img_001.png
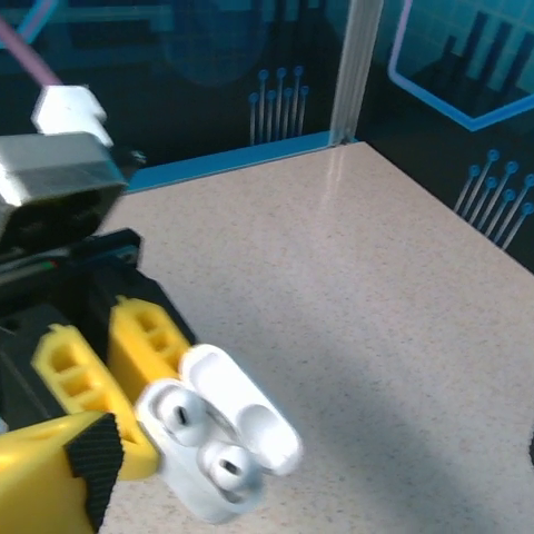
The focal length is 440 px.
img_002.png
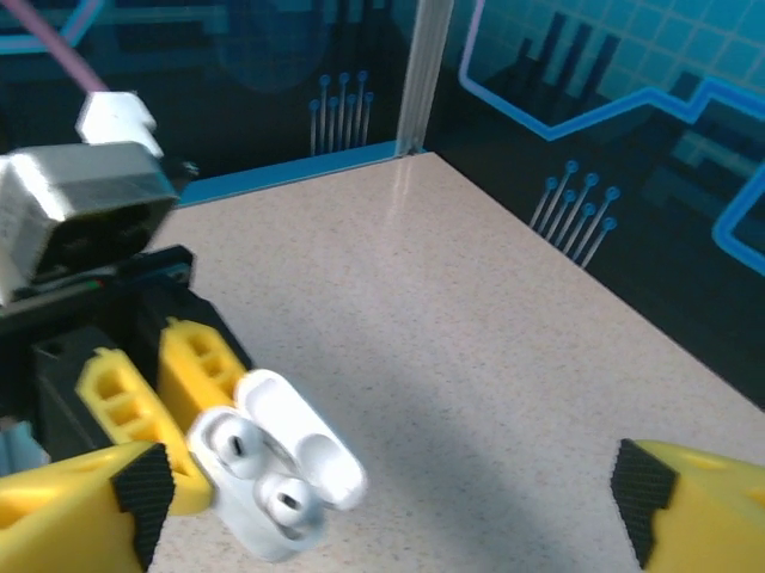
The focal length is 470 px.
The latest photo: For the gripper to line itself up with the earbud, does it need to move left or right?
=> Left.
